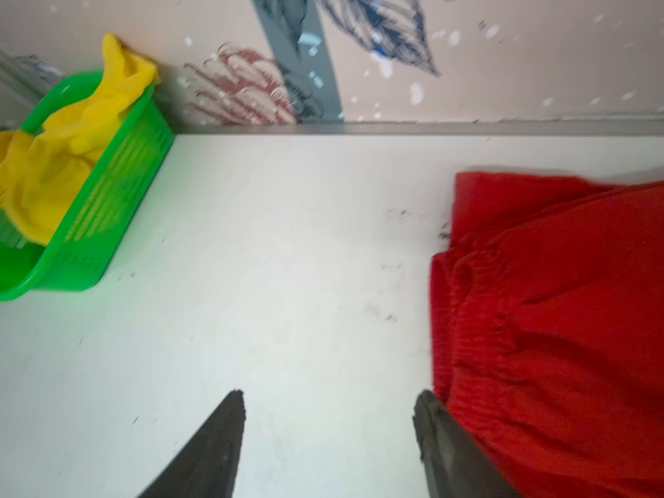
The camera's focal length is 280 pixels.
what sideways move puts the gripper in line with the red shorts at (580, 323), in cm?
Answer: 22.0 to the right
What's the distance to the red shorts at (580, 323) from the camera position, in cm? Leave out the unit.
Answer: 24.4
